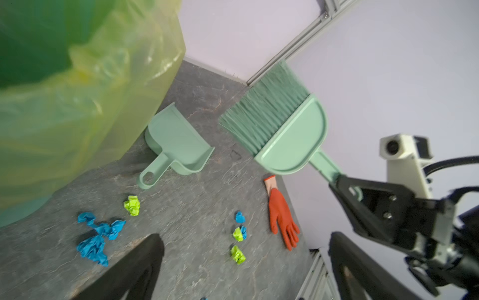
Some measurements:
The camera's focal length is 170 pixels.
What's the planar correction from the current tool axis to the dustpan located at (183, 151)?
left 130 mm and down 92 mm

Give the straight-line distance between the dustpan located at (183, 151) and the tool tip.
322 mm

